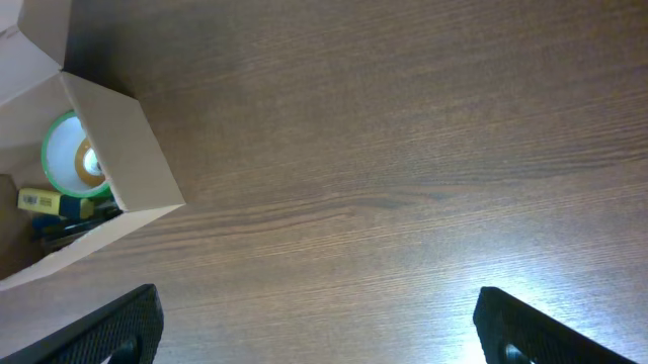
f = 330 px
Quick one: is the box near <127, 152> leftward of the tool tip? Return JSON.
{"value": true}

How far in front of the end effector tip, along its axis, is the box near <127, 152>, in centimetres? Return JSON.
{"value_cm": 22.6}

